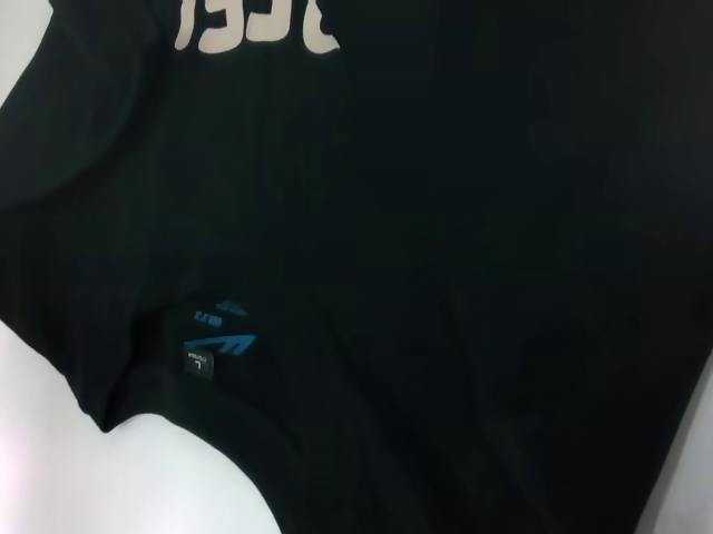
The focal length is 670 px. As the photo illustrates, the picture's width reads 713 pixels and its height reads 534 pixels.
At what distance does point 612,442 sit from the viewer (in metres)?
0.20

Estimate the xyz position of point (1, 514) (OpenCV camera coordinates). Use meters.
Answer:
(-0.232, 0.158, 0.437)

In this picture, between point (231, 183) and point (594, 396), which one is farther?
point (231, 183)

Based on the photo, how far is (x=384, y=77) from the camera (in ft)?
0.93

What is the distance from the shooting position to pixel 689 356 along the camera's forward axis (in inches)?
7.54

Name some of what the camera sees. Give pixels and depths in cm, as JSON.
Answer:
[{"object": "label", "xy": [217, 339], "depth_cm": 32.1}]

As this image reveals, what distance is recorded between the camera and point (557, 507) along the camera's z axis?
0.682ft

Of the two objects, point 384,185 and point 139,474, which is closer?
point 384,185

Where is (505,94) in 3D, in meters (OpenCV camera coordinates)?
(0.051, -0.063, 0.243)

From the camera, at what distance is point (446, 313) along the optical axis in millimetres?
244

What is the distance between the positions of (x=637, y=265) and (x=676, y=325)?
0.069 ft

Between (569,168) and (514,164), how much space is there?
0.02 meters

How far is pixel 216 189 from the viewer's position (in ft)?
1.12

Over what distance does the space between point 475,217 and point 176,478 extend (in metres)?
0.20

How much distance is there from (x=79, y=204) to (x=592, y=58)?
12.71 inches

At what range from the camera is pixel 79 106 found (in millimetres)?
441

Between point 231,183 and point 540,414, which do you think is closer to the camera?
point 540,414

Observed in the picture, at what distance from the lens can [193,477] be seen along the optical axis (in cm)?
32.3
